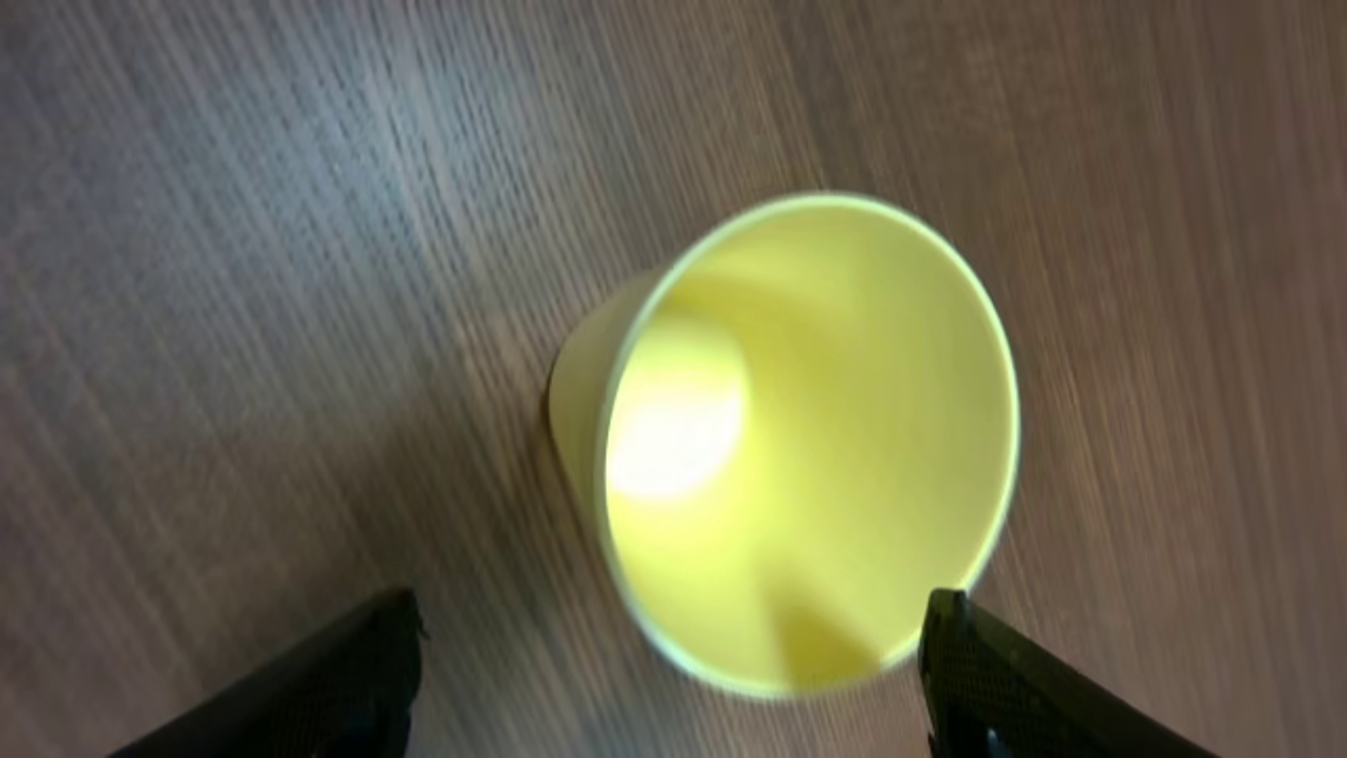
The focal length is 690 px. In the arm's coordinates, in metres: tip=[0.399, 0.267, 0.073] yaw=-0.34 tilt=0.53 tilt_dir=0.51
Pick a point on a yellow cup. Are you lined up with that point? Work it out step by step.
Yellow cup: at (783, 403)
Where the gripper would land: (664, 618)
Error right in the picture: about 0.055 m
Error up in the picture: about 0.023 m
Picture right, in the arm's axes = (cos(yaw), sin(yaw)) = (cos(-0.34), sin(-0.34)) = (0.943, -0.333)
Picture up, in the arm's axes = (-sin(yaw), cos(yaw)) = (0.333, 0.943)
Move = error right * picture right + error up * picture up = 0.055 * (0.943, -0.333) + 0.023 * (0.333, 0.943) = (0.060, 0.003) m
New position = tip + move = (0.399, 0.267) + (0.060, 0.003) = (0.459, 0.270) m
Distance to move = sqrt(0.060^2 + 0.003^2) = 0.060 m
Lined up (within 0.02 m)? 0.060 >= 0.02, so no
